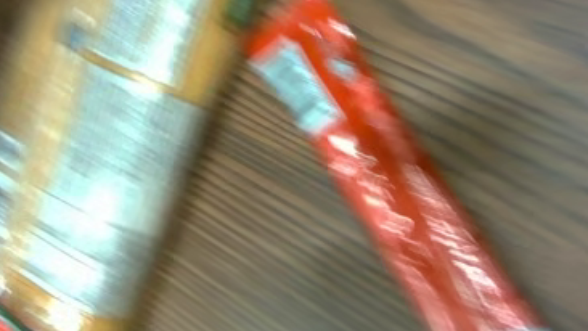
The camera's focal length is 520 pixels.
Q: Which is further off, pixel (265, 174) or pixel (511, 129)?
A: pixel (265, 174)
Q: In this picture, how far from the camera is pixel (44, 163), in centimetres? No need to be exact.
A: 18
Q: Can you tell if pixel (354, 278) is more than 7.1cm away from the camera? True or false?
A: true
